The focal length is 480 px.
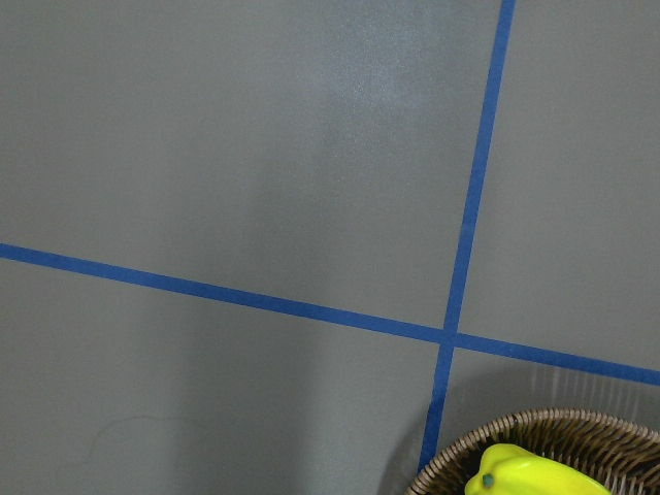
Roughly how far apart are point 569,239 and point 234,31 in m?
0.28

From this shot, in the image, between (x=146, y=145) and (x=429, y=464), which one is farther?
(x=146, y=145)

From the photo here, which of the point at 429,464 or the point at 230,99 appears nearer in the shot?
the point at 429,464

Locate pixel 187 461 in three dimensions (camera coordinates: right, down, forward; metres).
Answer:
(-0.099, 0.149, 0.327)

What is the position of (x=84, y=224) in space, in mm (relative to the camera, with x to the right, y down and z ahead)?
(-176, -15, 340)

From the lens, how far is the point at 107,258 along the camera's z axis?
338 millimetres

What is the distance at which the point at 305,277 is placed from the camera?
0.34 meters

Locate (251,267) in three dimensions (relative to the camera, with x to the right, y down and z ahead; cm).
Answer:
(-5.6, 1.5, 33.7)

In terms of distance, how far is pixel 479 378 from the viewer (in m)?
0.33

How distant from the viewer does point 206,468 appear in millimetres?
327

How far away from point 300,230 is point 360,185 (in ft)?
0.18

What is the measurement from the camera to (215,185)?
0.34 meters

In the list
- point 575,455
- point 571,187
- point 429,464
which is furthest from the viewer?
point 571,187

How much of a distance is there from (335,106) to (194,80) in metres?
0.10

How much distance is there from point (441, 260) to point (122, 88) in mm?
263

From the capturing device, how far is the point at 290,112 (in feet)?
1.13

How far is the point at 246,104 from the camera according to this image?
34.6cm

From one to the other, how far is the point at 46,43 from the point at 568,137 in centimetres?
38.8

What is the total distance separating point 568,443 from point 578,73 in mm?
258

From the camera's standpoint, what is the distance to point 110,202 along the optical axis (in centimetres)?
34.1

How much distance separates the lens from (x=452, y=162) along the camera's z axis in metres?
0.34

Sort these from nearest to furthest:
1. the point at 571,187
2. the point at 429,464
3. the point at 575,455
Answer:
the point at 429,464, the point at 575,455, the point at 571,187
